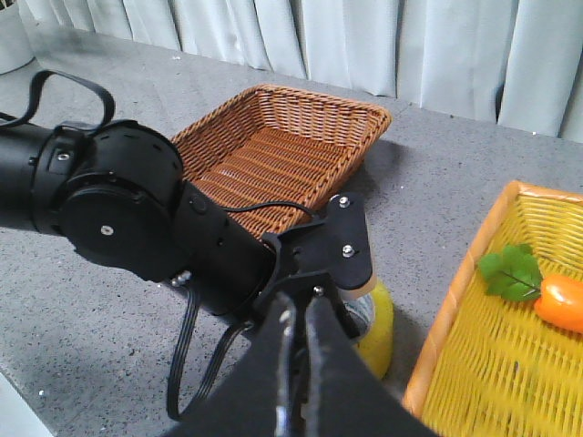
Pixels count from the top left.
Would you say the carrot near (560, 301) sits under 0.2 m away from the camera? (Y/N)
Answer: N.
Estimate depth: the yellow basket near (510, 365). In m, please.
Answer: Looks like 0.354 m.
I'd like to know which is nearer the camera: the surface at (51, 391) or the surface at (478, 116).
Answer: the surface at (51, 391)
